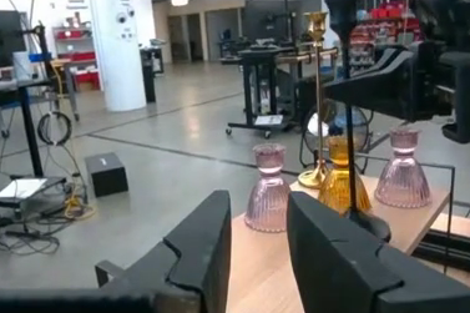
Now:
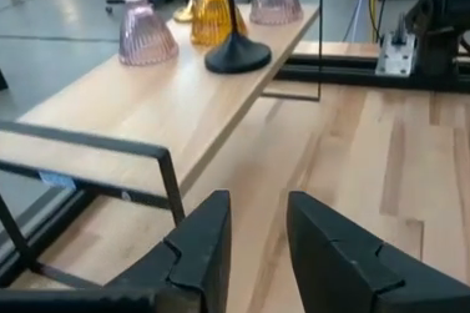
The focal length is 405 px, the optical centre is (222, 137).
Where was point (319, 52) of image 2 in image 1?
[447, 231]
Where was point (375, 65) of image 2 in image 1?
out of view
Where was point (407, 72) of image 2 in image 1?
out of view
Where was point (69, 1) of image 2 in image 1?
[194, 120]
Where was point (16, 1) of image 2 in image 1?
[151, 114]
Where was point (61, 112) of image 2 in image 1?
hidden
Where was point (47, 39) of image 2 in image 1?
[170, 151]
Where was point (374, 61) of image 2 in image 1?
out of view
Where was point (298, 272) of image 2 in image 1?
on the gripper
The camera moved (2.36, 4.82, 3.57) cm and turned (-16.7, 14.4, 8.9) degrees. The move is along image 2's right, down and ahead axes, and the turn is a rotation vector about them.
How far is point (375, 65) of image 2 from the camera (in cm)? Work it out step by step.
Match in image 1: out of view, so can't triangulate
Depth: about 66.9 cm
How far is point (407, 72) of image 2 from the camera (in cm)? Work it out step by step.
Match in image 1: out of view, so can't triangulate
Depth: about 61.3 cm
